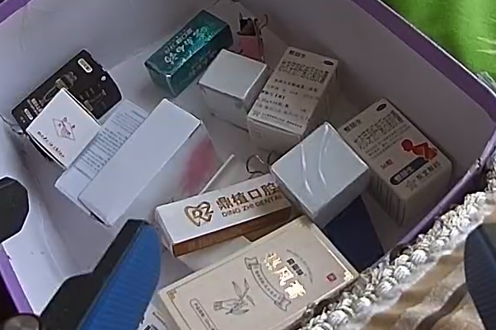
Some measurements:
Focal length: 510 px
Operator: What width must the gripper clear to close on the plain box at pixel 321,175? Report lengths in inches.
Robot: 1.8
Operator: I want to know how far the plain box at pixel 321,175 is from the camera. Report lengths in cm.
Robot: 28.1
